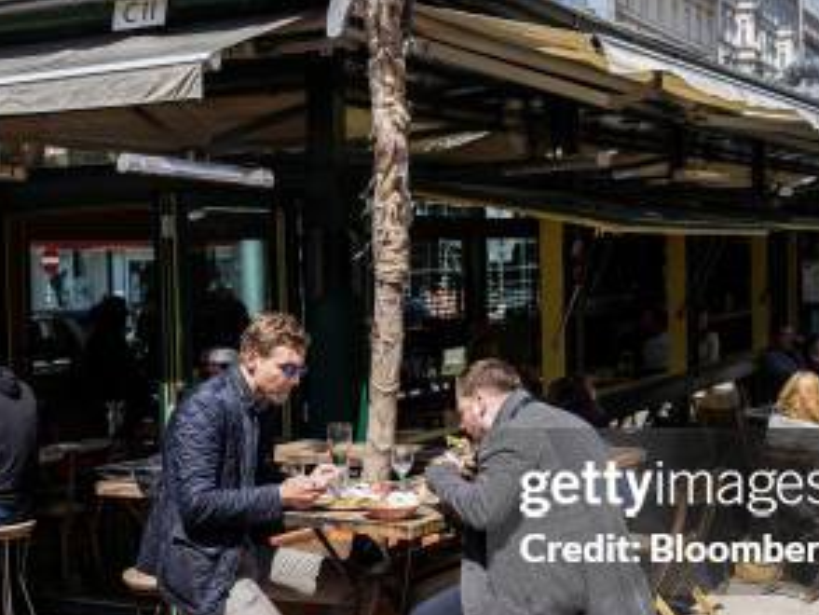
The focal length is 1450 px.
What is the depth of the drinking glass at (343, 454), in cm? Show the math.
Edges: (338, 421), (345, 479)
True size ≈ 24.8 cm
Apparent size = √((345 − 338)² + (479 − 421)²) = 58 px
Depth = focal length × true size ÷ apparent size = 1450 × 24.8 ÷ 58 = 620.0 cm
